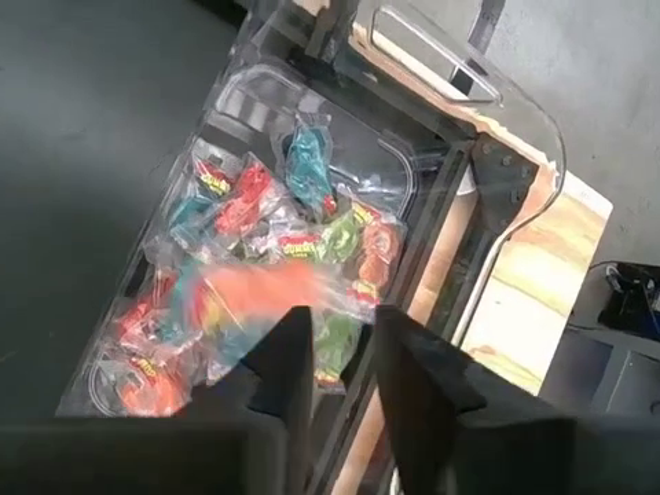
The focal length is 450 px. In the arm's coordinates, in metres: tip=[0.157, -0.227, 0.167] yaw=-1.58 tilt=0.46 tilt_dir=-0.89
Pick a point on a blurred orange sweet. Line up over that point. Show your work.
Blurred orange sweet: pixel (263, 299)
Going straight down, the gripper lands at: (223, 266)
Error right in the picture ≈ 0.021 m
Error up in the picture ≈ -0.019 m
Picture right, in the arm's axes = (cos(yaw), sin(yaw)) = (cos(-1.58), sin(-1.58)) = (-0.009, -1.000)
Picture up, in the arm's axes = (-sin(yaw), cos(yaw)) = (1.000, -0.009)
Move = error right · picture right + error up · picture up = 0.021 · (-0.009, -1.000) + (-0.019) · (1.000, -0.009) = (-0.019, -0.021) m
Target = tip + move = (0.157, -0.227) + (-0.019, -0.021) = (0.138, -0.248) m
Length of the move = √((-0.019)² + (-0.021)²) = 0.028 m
Lined up before the move (within 0.02 m)? 0.028 ≥ 0.02, so no
